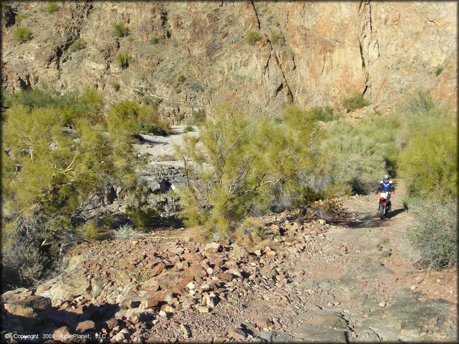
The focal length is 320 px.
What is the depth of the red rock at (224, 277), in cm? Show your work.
Opposite edges: (216, 275), (232, 278)
Physical size ~ 28.4 cm
Apparent size = sqrt((232 - 216)**2 + (278 - 275)**2) = 16 px
Distance from the camera = focal length * physical size / apparent size = 320 * 28.4 / 16 = 568.0 cm
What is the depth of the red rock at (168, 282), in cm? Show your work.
Opposite edges: (159, 287), (180, 276)
Physical size ~ 39.5 cm
Apparent size = sqrt((180 - 159)**2 + (287 - 276)**2) = 24 px
Distance from the camera = focal length * physical size / apparent size = 320 * 39.5 / 24 = 526.7 cm
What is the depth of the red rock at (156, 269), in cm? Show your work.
Opposite edges: (149, 276), (164, 263)
Physical size ~ 36.6 cm
Apparent size = sqrt((164 - 149)**2 + (276 - 263)**2) = 20 px
Distance from the camera = focal length * physical size / apparent size = 320 * 36.6 / 20 = 585.6 cm
